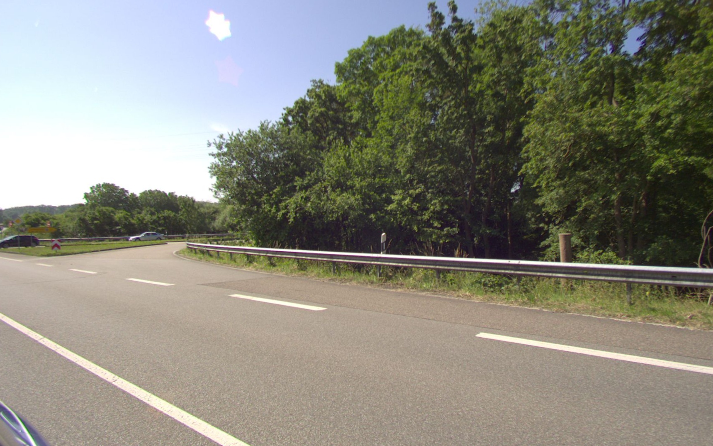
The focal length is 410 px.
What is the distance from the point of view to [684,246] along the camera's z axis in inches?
606

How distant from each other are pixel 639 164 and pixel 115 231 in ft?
249

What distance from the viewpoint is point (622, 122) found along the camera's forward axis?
1534cm

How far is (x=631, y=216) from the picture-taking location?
17.7m

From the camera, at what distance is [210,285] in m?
11.4

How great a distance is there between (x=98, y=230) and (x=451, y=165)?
6774 cm

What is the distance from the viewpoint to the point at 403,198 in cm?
2558

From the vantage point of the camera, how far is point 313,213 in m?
24.2

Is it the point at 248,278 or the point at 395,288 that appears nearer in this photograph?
the point at 395,288

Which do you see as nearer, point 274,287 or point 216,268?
point 274,287

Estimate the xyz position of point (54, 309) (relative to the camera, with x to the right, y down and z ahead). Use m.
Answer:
(-5.83, 1.63, 7.94)

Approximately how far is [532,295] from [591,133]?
9.70m

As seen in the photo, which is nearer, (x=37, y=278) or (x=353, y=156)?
(x=37, y=278)

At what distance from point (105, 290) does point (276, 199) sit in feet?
54.6

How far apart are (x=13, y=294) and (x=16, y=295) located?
1.26 ft

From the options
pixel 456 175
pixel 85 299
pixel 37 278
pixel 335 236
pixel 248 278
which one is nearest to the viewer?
pixel 85 299

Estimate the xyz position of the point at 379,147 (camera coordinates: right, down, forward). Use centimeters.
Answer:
(166, -529, 2997)

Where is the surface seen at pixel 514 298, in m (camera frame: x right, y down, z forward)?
(3.14, 1.45, 8.20)

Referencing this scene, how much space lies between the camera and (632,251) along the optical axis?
1894 cm

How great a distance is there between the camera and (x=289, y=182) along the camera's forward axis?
27.6m

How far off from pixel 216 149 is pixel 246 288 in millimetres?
21512

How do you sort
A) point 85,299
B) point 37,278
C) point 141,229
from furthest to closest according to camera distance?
point 141,229 > point 37,278 > point 85,299

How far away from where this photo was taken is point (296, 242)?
27.2 m
